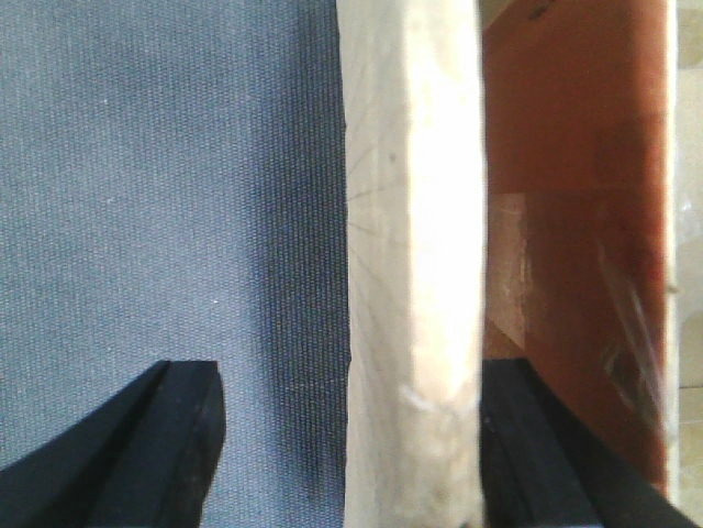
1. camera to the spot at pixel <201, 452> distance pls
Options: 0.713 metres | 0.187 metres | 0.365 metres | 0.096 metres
0.096 metres
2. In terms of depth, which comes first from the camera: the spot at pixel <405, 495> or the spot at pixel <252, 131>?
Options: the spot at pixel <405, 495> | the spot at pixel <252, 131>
the spot at pixel <405, 495>
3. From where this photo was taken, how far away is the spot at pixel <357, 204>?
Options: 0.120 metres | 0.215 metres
0.120 metres
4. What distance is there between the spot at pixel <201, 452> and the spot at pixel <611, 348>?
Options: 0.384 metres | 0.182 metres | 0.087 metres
0.087 metres
